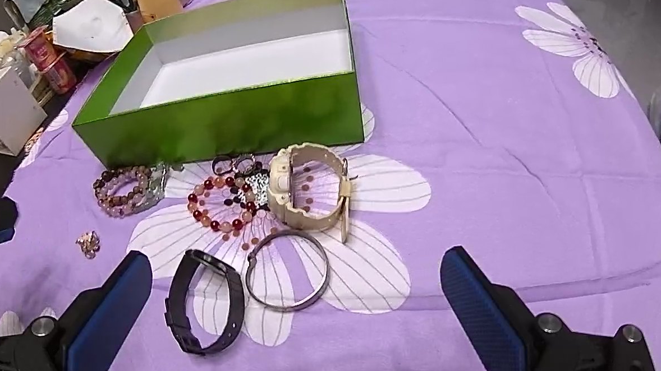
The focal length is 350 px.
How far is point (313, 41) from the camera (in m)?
0.41
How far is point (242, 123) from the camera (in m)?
0.28
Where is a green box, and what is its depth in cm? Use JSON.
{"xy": [257, 73], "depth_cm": 39.2}
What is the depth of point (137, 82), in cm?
40.4
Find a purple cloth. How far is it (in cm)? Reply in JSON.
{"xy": [510, 144], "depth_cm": 25.2}
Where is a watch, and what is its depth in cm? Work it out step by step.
Position in the image: (292, 156)
Edges: (268, 188), (351, 194)
Size in the image = √((351 − 268)² + (194 − 188)²) = 83 px
True size ≈ 5.7 cm
Distance = focal length × true size / size in the image = 350 × 5.7 / 83 = 24.0 cm
